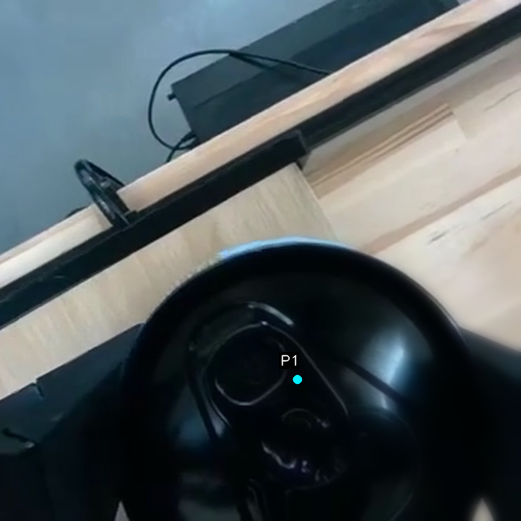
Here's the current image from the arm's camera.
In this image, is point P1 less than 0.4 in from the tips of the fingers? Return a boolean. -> False
